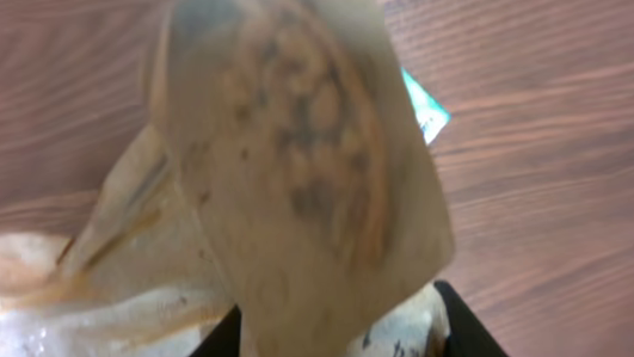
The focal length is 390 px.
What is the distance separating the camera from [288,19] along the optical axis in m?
0.289

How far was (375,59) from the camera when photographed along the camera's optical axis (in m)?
0.299

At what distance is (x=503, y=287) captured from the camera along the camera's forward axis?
0.351m

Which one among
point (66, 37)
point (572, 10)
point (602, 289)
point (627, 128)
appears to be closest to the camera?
point (66, 37)

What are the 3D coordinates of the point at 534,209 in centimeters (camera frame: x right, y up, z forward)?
(19.3, -2.8, 33.8)

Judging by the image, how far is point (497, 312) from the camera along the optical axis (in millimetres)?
355

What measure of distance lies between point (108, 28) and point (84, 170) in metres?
0.108

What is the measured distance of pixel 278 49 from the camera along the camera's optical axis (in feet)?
0.953

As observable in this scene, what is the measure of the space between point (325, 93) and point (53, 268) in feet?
0.813

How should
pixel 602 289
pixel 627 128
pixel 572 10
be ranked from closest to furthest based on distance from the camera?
pixel 572 10 < pixel 627 128 < pixel 602 289

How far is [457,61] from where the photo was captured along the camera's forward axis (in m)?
0.307

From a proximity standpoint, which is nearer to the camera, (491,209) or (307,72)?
(307,72)

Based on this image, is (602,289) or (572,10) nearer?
(572,10)

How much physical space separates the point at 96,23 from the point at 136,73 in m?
0.044

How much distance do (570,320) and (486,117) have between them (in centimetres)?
21.7

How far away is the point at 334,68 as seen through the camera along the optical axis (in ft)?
0.961

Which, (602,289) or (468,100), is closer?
(468,100)

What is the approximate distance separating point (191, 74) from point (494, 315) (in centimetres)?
33.7

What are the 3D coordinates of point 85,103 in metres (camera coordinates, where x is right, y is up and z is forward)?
(-0.173, 0.056, 0.292)

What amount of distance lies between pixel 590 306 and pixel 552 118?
18.8 cm

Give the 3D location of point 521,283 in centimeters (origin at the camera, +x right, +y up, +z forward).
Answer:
(18.8, -9.7, 35.2)

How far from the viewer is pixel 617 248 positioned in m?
0.353

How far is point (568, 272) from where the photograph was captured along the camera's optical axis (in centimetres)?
35.4
